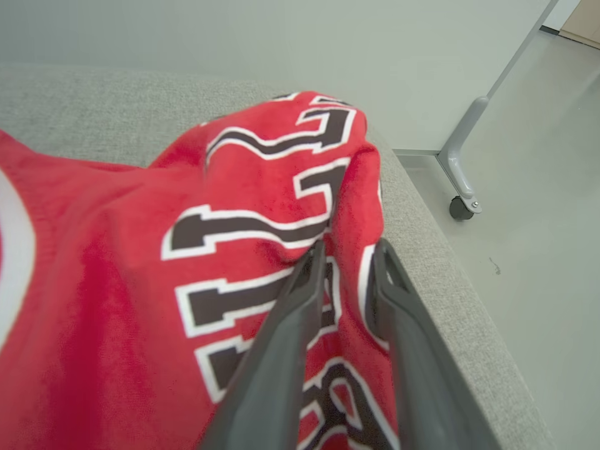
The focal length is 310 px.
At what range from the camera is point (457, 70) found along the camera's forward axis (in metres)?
0.594

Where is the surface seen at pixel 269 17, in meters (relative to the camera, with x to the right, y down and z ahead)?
(-0.045, -0.310, 0.462)

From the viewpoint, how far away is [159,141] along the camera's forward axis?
206 millimetres

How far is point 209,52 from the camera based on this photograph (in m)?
0.488

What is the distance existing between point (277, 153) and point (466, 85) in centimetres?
68.4

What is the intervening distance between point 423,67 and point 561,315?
2.088 feet

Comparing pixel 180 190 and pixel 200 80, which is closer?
pixel 180 190

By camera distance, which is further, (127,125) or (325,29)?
(325,29)

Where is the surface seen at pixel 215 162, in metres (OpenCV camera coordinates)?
(-0.030, -0.023, 0.117)

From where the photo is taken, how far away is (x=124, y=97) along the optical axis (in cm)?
23.1

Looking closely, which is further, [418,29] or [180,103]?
[418,29]

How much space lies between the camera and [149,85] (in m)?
0.249

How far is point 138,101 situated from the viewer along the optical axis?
0.230 m

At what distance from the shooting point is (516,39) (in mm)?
559

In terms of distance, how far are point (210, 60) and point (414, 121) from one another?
44.2cm

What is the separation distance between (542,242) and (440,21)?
2.043 ft

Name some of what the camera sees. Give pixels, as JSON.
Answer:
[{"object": "red jersey", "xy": [124, 281]}]

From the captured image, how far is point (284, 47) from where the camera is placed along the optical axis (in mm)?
502
